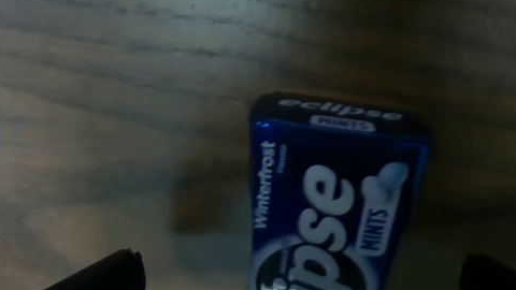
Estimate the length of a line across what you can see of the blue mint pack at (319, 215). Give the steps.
True size ≈ 3.4 cm
Edges: (253, 213), (408, 220)
Size in pixels = √((408 - 253)² + (220 - 213)²) = 155 px
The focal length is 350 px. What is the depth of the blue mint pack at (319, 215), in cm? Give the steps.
Depth = focal length · true size / size in pixels = 350 · 3.4 / 155 = 7.7 cm
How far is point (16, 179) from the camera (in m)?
0.108
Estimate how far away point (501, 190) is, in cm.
9.6
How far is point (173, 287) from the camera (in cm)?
11.8
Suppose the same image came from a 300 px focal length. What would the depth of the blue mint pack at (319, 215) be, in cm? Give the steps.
Depth = focal length · true size / size in pixels = 300 · 3.4 / 155 = 6.6 cm
